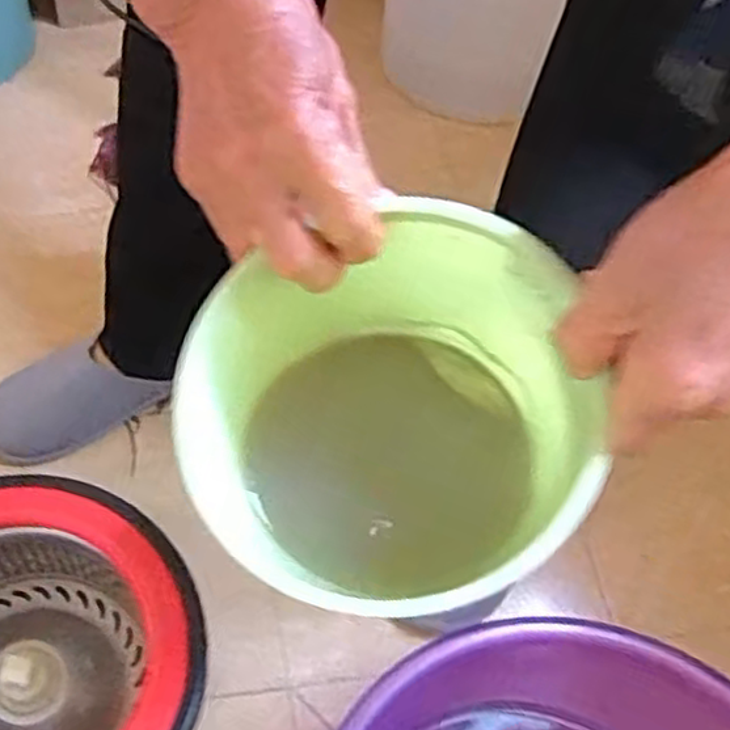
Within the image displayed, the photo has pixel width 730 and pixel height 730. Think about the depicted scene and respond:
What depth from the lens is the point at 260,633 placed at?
0.746 metres

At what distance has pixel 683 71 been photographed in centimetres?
49.8

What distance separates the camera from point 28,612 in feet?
1.986

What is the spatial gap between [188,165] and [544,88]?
30.1 centimetres

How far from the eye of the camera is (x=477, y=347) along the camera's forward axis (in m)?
0.522

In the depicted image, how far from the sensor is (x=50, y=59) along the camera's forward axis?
43.50 inches

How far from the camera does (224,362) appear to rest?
419 mm

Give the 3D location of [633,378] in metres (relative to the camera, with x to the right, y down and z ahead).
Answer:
(0.097, 0.007, 0.348)

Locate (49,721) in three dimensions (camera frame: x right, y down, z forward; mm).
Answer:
(-217, 246, 541)

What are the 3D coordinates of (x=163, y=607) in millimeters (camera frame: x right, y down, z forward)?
(-130, 156, 525)

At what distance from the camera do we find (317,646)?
0.746 metres

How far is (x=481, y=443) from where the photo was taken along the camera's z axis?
0.526 meters

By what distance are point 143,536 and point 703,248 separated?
1.213ft

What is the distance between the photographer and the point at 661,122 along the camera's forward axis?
1.677 feet
